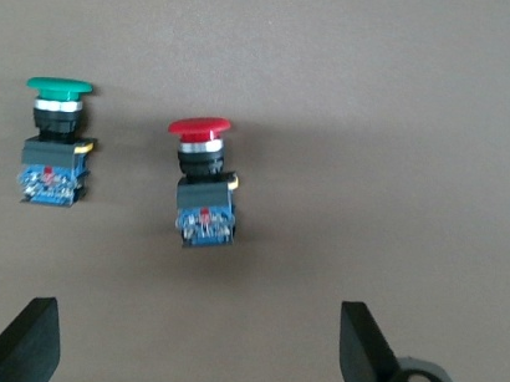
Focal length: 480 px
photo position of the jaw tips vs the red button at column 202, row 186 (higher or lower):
lower
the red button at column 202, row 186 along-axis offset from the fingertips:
0.134 meters
